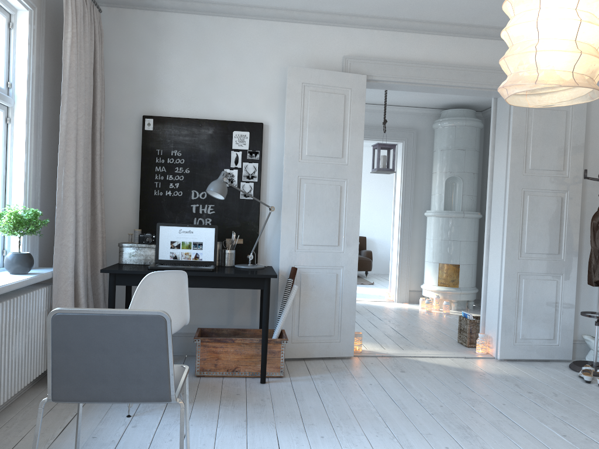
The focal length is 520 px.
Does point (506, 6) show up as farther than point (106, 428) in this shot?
No

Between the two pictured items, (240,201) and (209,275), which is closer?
(209,275)

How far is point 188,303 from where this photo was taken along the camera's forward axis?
122 inches

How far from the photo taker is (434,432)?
2853mm

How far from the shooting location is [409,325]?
5.87 m

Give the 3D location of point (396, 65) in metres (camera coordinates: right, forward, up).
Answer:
(0.80, 4.31, 1.40)

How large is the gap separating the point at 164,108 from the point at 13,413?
2.43 metres

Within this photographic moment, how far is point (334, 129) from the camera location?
4.20 meters

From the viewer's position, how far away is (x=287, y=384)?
11.7ft

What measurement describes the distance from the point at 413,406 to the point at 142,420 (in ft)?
5.34

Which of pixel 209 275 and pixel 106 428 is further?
pixel 209 275

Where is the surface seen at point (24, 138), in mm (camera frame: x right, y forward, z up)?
(-1693, 3198, 591)

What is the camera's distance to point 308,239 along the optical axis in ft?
13.7

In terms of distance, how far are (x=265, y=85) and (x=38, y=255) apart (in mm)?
2144

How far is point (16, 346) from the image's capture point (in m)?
2.86

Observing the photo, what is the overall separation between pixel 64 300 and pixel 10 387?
682 mm

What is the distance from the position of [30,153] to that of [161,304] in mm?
1310

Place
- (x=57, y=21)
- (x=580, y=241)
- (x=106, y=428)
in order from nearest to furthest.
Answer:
(x=106, y=428) < (x=57, y=21) < (x=580, y=241)

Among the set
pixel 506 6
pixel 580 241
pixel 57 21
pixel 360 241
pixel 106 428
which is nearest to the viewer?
pixel 506 6

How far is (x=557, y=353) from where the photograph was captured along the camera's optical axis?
4.50m

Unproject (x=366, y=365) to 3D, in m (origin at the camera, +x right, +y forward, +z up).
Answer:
(0.54, 4.15, -1.05)

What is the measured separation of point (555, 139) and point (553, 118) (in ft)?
0.59

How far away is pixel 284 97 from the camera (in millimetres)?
4255
